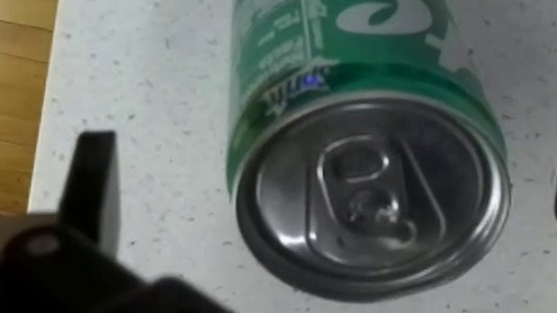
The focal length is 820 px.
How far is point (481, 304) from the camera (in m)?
0.326
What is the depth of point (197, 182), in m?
0.299
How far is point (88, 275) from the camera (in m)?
0.106
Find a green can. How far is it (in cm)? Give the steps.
Position in the image: (365, 135)
Endpoints: (230, 130), (470, 66)
Apparent size = sqrt((470 - 230)^2 + (130 - 66)^2) = 248 px
Physical size: about 5.0 cm
Distance = focal length * physical size / apparent size = 820 * 5.0 / 248 = 16.5 cm
